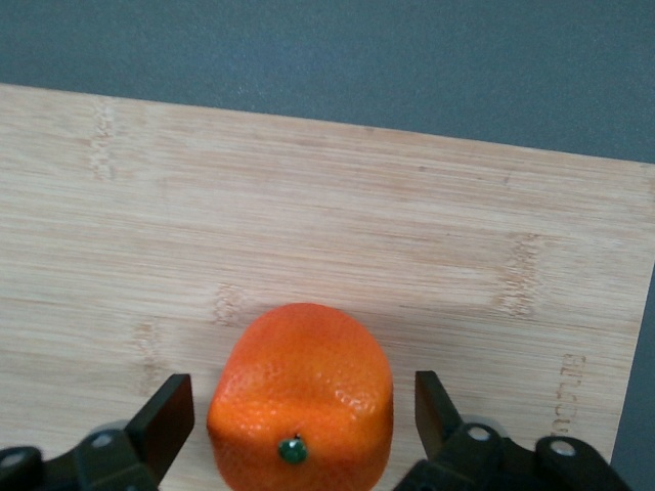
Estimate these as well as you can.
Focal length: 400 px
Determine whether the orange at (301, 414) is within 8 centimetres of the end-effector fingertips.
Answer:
Yes.
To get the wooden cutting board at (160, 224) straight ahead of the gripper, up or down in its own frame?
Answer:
Up.
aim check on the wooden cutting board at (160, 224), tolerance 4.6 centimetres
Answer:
No.
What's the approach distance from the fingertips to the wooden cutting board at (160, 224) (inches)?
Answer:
0.5 inches.
